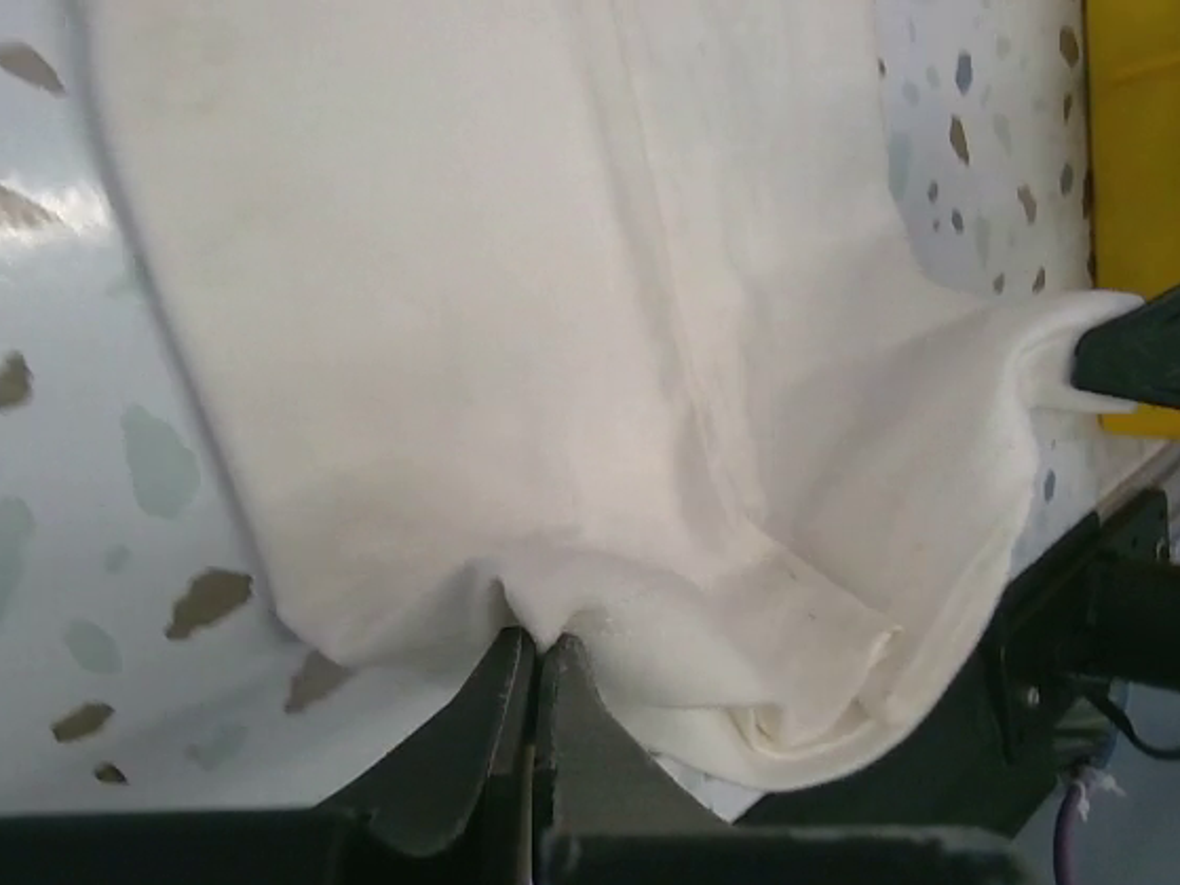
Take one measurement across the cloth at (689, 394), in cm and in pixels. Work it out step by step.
Real size ≈ 20.0 cm
Edge pixels: (199, 394), (1077, 394)
Size in the image = 1077 - 199 = 878 px
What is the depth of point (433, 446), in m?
0.194
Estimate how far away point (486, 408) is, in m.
0.201
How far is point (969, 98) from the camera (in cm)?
32.7
